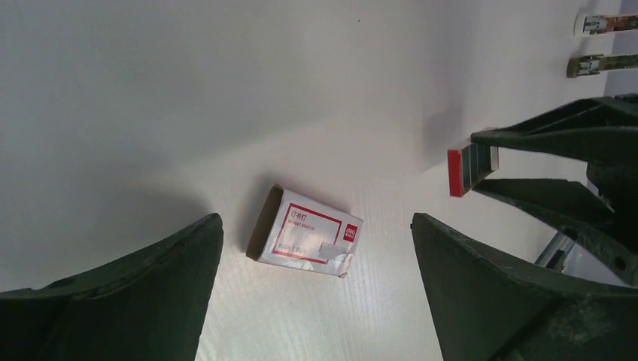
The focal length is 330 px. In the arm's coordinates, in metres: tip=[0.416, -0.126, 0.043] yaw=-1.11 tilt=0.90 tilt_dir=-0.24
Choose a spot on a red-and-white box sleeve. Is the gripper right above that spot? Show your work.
Red-and-white box sleeve: pixel (305, 242)
Going straight down, the gripper lands at: (291, 209)
Offset right in the picture ≈ 0.011 m
Offset up in the picture ≈ -0.021 m
Picture right, in the arm's axes = (cos(yaw), sin(yaw)) = (cos(-1.11), sin(-1.11)) = (0.445, -0.896)
Picture up, in the arm's axes = (-sin(yaw), cos(yaw)) = (0.896, 0.445)
Move = offset right × picture right + offset up × picture up = 0.011 × (0.445, -0.896) + (-0.021) × (0.896, 0.445) = (-0.014, -0.019) m
Goal = tip + move = (0.416, -0.126) + (-0.014, -0.019) = (0.402, -0.145) m
Length of the move = √((-0.014)² + (-0.019)²) = 0.024 m
Lined up (within 0.02 m)? 0.024 ≥ 0.02, so no
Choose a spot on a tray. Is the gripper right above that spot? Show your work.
Tray: pixel (471, 160)
Going straight down, the gripper lands at: (291, 209)
Offset right in the picture ≈ 0.156 m
Offset up in the picture ≈ 0.011 m
Picture right, in the arm's axes = (cos(yaw), sin(yaw)) = (cos(-1.11), sin(-1.11)) = (0.445, -0.896)
Picture up, in the arm's axes = (-sin(yaw), cos(yaw)) = (0.896, 0.445)
Move = offset right × picture right + offset up × picture up = 0.156 × (0.445, -0.896) + 0.011 × (0.896, 0.445) = (0.079, -0.135) m
Goal = tip + move = (0.416, -0.126) + (0.079, -0.135) = (0.495, -0.261) m
Length of the move = √(0.079² + (-0.135)²) = 0.156 m
Lined up (within 0.02 m)? 0.156 ≥ 0.02, so no
